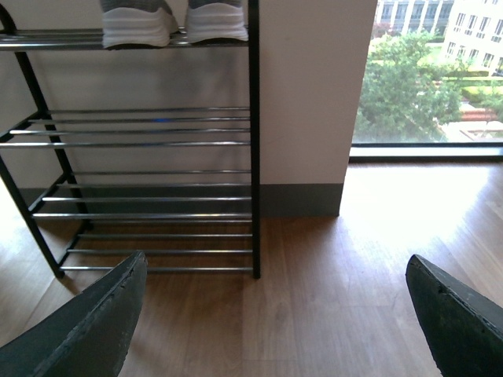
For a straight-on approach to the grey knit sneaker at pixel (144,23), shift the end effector 15.6 centimeters left and 5.8 centimeters up.
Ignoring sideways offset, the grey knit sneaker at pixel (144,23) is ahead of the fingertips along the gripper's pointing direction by 40.4 centimeters.
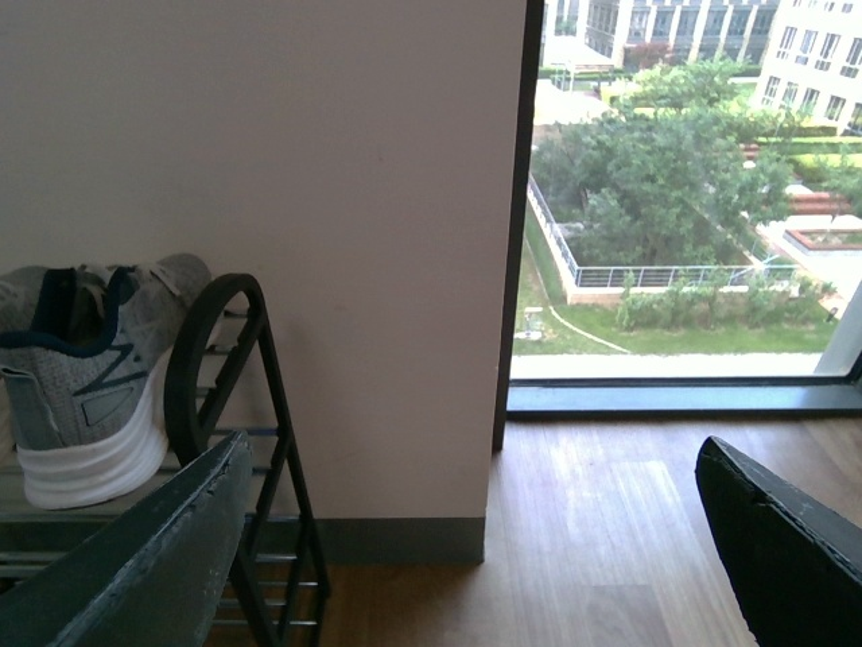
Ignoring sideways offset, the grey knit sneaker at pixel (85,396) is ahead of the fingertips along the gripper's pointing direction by 18.9 centimeters.
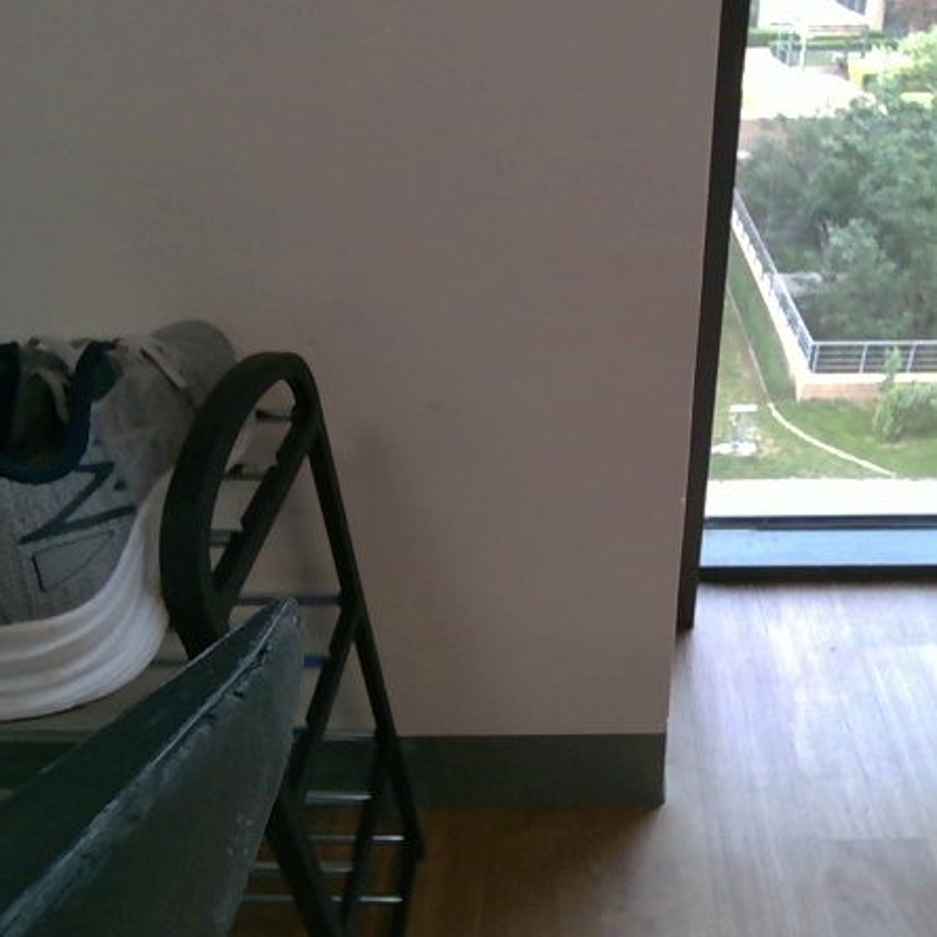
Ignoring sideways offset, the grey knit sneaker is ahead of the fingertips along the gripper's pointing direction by 18.1 centimeters.
